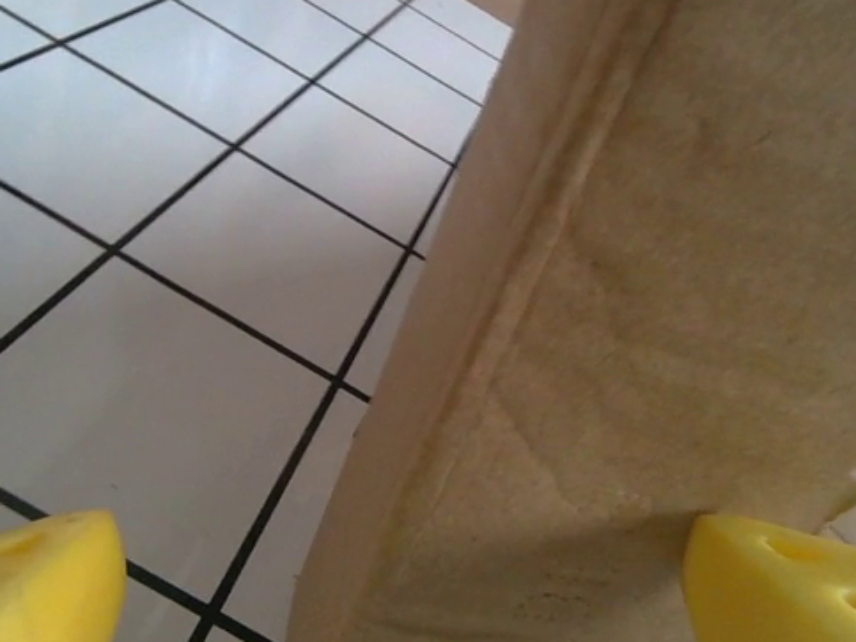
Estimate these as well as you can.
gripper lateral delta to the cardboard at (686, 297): 3.0 cm to the right
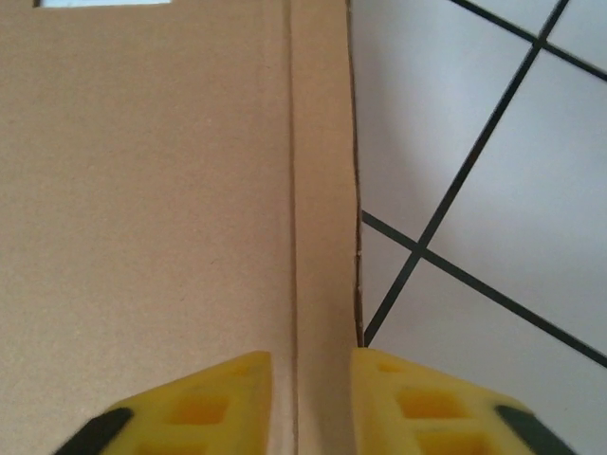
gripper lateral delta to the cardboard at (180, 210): 5.0 cm to the left
